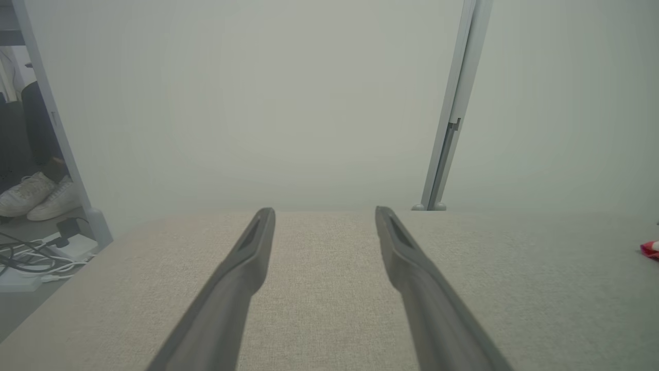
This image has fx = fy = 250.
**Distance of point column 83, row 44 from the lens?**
0.538 metres.

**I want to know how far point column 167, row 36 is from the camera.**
0.556 metres.

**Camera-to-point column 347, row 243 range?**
0.369 metres.

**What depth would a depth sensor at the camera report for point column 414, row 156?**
0.735 metres.

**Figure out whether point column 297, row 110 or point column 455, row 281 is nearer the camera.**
Point column 455, row 281.

